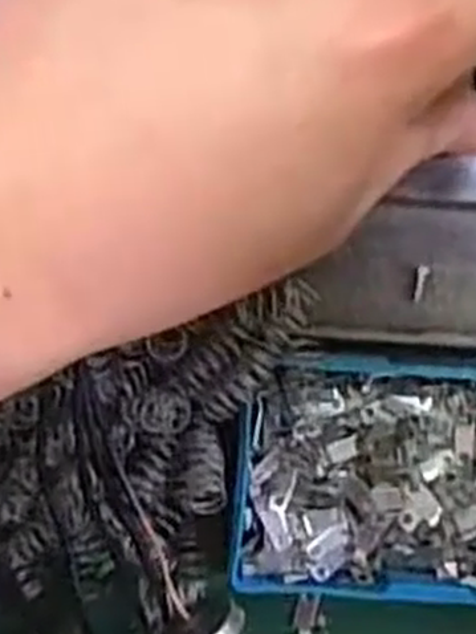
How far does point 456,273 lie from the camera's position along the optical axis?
0.904ft

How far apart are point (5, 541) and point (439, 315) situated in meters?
0.14

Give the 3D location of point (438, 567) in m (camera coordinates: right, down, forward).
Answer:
(0.059, 0.074, 0.295)

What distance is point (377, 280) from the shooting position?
0.903 ft

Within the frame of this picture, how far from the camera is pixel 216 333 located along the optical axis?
26.5 cm

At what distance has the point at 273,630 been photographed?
31.4cm

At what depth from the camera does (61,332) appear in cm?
16.9

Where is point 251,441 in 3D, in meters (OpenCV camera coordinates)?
(0.004, 0.036, 0.288)

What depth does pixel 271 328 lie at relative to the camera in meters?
0.27

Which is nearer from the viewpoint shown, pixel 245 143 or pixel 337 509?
pixel 245 143

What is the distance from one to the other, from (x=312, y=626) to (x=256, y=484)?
0.06m

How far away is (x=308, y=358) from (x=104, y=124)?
0.13 metres

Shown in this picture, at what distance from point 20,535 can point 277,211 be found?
0.17 meters

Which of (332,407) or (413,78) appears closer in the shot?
(413,78)

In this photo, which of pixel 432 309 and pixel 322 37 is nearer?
pixel 322 37

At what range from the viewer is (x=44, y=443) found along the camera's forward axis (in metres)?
0.30

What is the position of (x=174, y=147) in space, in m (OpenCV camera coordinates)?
(-0.010, -0.028, 0.162)

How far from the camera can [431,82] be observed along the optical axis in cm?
18.8

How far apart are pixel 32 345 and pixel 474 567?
179mm

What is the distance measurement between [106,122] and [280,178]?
3.2 cm

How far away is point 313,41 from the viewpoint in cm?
17.2
